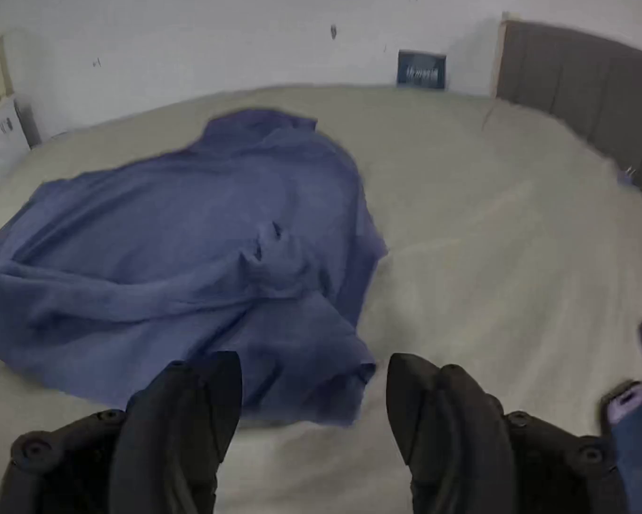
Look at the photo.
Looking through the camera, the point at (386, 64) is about 73 centimeters away.
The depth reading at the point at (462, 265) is 20 centimeters.
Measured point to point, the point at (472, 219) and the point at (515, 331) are 12 centimeters apart.
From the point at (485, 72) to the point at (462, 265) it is 97 centimeters.
